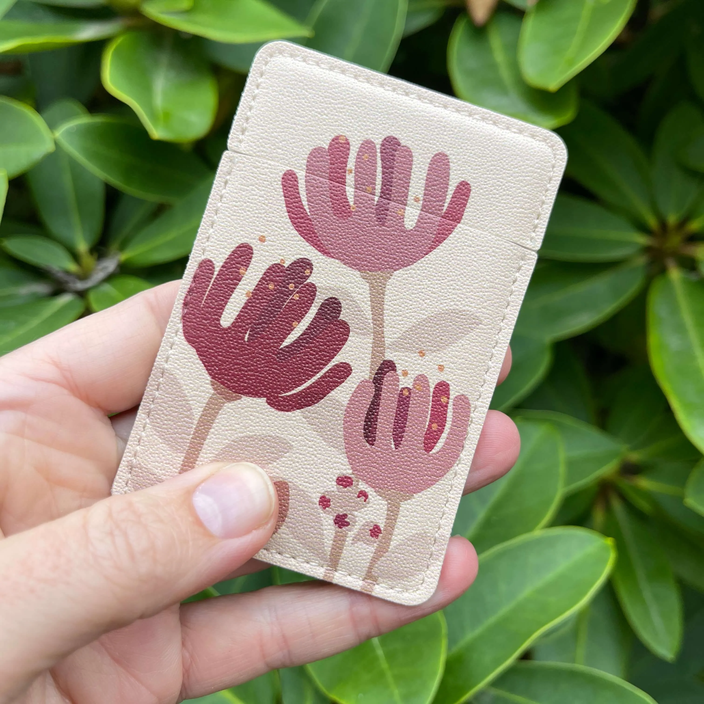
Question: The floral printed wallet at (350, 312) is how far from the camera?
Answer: Roughly 19.2 centimeters.

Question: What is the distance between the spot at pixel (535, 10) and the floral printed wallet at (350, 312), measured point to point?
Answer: Roughly 7.6 centimeters.

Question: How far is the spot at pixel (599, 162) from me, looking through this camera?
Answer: Roughly 24.1 centimeters.

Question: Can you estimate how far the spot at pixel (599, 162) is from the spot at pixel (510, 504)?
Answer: Roughly 8.7 centimeters.

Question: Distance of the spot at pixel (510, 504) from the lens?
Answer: Roughly 22.2 centimeters.

